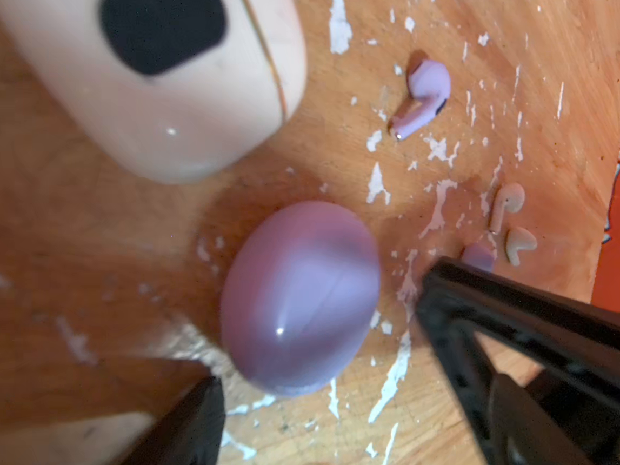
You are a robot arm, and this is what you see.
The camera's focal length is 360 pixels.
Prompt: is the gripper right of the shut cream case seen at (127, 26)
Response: Yes

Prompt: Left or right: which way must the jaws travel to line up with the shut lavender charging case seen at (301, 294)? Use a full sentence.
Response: Horizontally, the shut lavender charging case seen at (301, 294) is offset from the gripper to the left.

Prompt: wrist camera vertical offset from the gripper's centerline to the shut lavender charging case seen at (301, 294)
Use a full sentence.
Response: To line the gripper up with the shut lavender charging case seen at (301, 294) in its own frame, it must move 27 millimeters up.

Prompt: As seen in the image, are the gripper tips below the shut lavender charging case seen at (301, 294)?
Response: Yes.

